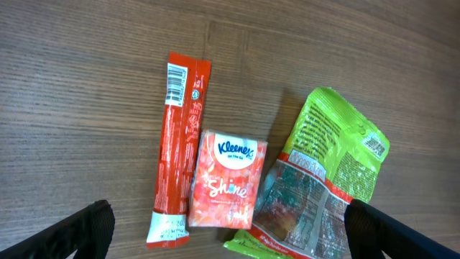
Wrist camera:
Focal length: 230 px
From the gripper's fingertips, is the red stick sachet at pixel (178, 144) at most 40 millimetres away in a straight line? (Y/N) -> N
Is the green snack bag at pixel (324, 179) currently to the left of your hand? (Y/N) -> N
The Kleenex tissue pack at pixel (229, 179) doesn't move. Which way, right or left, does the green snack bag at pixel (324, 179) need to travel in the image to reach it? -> left
